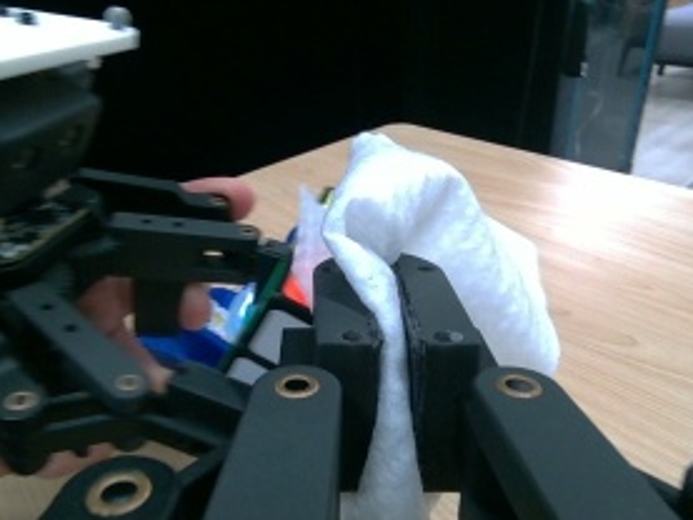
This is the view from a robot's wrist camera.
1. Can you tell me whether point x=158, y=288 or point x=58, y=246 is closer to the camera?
point x=58, y=246
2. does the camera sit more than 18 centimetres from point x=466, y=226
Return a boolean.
false
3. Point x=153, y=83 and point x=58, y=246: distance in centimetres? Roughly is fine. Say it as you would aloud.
one hundred five centimetres
